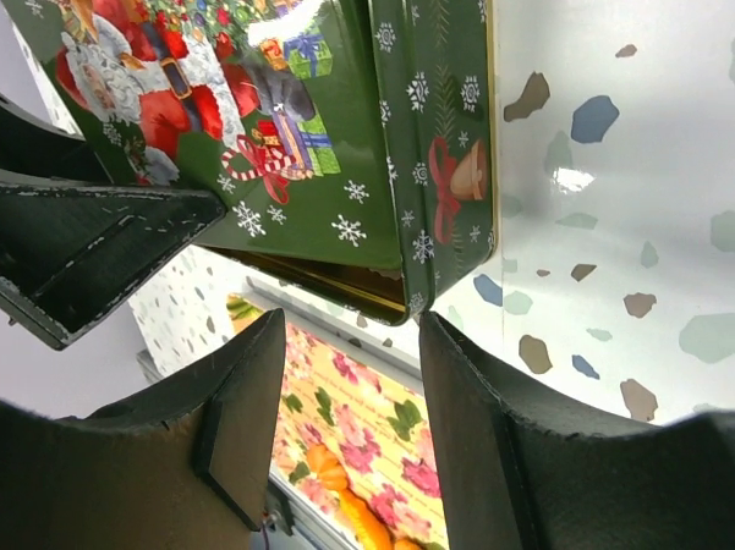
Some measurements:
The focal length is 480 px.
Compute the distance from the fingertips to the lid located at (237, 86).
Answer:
3.3 inches.
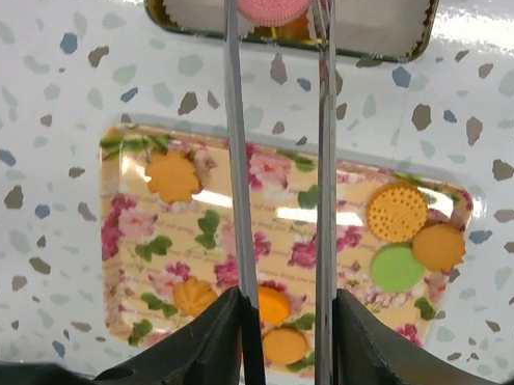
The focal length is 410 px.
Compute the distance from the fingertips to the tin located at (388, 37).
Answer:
8.0 inches.
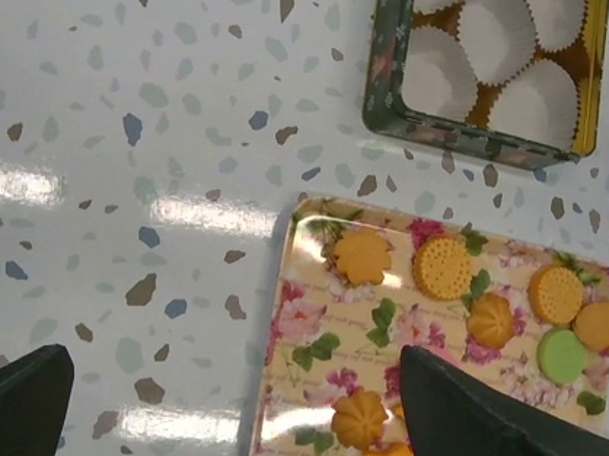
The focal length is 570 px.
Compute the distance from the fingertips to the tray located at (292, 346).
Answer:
10.2 inches.
